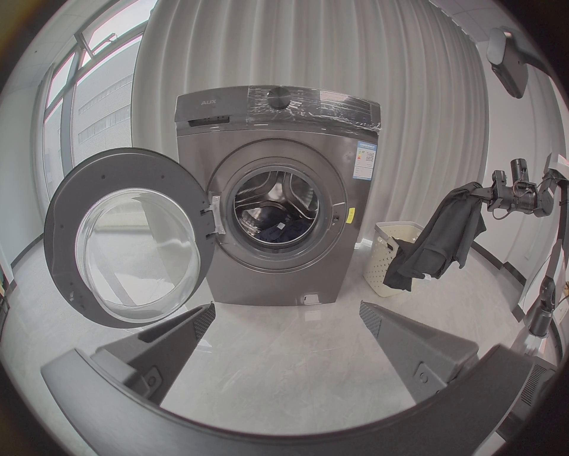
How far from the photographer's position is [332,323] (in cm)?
61.5

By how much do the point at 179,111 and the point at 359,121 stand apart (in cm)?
49.4

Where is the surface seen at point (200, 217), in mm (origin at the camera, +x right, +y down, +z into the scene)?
(-229, -28, 393)

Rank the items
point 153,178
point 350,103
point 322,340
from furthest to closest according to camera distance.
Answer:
point 322,340 → point 350,103 → point 153,178

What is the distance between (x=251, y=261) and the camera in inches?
21.89

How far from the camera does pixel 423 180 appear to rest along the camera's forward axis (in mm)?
1002

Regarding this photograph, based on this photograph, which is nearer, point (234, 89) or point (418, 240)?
point (234, 89)

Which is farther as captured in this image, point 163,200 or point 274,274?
point 274,274

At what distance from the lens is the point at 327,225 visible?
1.649 feet

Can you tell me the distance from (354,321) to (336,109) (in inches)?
32.49

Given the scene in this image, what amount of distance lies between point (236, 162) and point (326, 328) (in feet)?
2.394

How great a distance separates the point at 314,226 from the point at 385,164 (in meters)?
0.885

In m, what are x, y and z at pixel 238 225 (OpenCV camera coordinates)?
(-0.166, -0.006, 0.543)

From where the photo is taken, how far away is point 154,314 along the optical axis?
0.271 meters

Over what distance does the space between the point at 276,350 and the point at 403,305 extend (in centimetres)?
70.3

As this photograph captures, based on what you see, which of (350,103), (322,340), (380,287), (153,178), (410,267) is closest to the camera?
(153,178)

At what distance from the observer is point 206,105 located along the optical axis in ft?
1.019

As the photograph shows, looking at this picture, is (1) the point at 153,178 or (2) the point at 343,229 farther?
(2) the point at 343,229

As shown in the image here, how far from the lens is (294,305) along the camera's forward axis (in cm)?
69.7

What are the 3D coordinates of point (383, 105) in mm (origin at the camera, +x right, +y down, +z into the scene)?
(652, -795, 728)

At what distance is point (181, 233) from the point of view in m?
0.306

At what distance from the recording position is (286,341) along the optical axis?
1.761ft

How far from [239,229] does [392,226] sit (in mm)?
848
